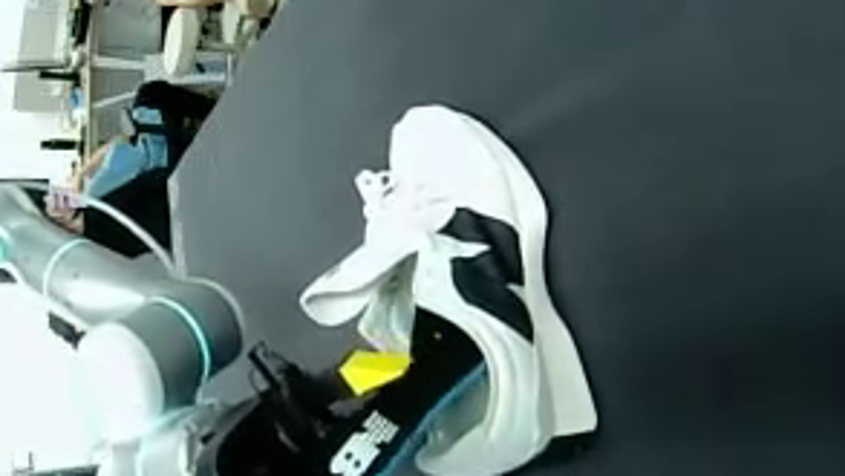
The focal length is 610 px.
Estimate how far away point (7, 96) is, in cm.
315.8
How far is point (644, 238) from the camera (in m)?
0.36
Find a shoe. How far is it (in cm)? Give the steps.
Position in the image: (457, 220)
Opposite edges: (367, 174), (558, 435)
Span in the image = sqrt((558 - 367)^2 + (435 - 174)^2) = 323 px
Physical span: about 23.5 cm
Distance from the camera = focal length * physical span / span in the image = 610 * 23.5 / 323 = 44.4 cm
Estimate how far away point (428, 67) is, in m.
0.53
